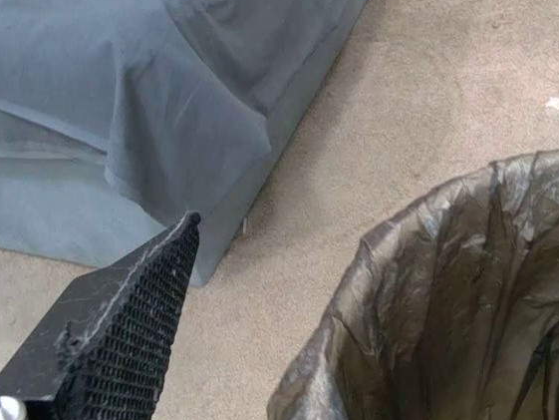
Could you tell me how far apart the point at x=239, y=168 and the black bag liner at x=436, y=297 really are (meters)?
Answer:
roughly 0.352m
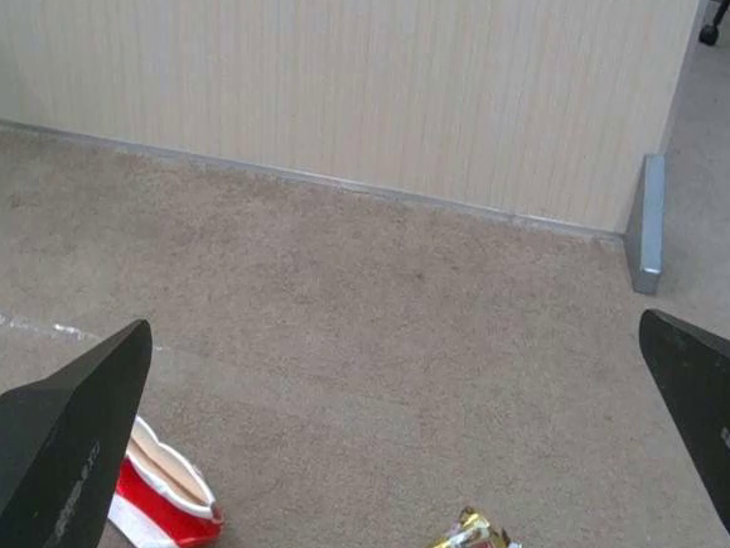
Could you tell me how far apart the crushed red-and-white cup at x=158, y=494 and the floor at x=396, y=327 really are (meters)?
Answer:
roughly 0.380m
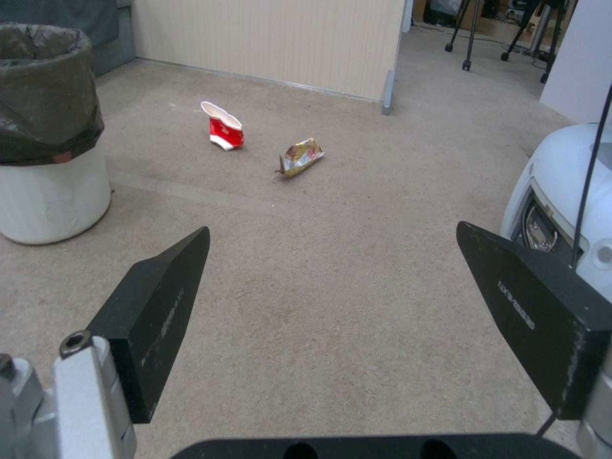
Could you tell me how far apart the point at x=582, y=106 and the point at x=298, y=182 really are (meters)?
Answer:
roughly 1.471m
